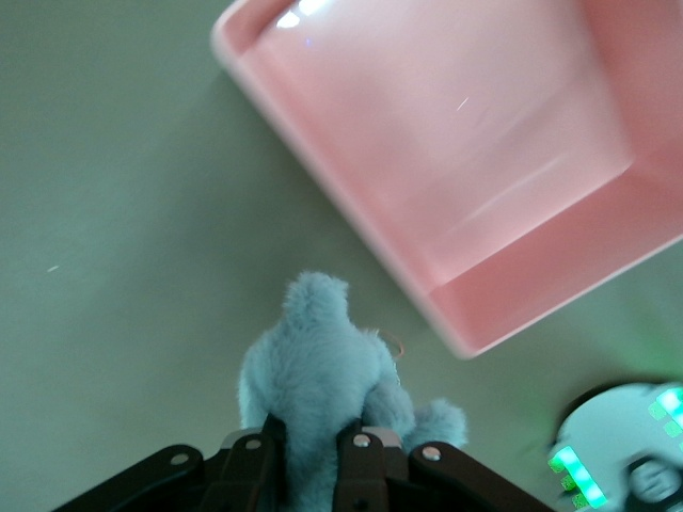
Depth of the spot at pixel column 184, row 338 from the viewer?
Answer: ~45.1 cm
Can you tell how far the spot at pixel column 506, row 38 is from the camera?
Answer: ~33.1 cm
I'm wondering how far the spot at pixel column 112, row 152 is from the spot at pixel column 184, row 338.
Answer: ~20.7 cm
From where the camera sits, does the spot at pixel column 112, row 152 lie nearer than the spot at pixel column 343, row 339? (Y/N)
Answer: N
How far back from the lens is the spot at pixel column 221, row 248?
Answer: ~40.2 cm
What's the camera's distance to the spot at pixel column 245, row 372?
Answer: ~15.0 cm
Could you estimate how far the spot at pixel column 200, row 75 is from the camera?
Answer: ~32.5 cm
